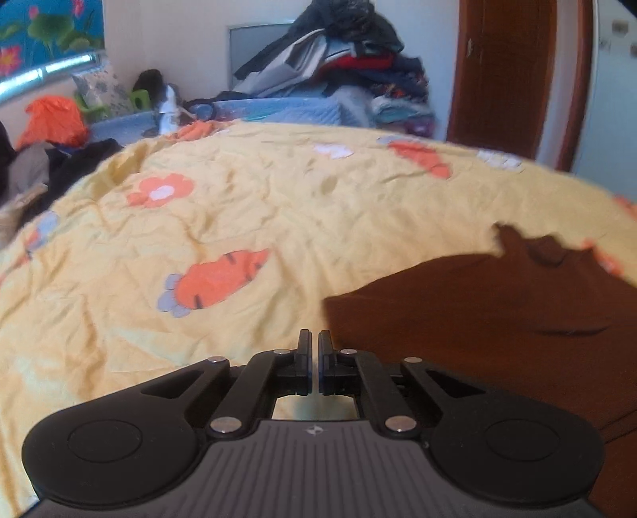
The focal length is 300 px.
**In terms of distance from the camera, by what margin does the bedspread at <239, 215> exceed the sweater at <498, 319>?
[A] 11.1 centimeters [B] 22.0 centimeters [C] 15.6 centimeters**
[A]

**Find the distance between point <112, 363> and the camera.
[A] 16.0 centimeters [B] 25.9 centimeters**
[A]

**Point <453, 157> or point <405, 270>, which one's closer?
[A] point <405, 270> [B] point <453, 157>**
[A]

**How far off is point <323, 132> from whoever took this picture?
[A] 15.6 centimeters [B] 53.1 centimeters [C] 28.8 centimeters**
[B]

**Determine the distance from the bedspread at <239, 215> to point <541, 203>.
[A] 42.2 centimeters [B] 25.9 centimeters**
[A]

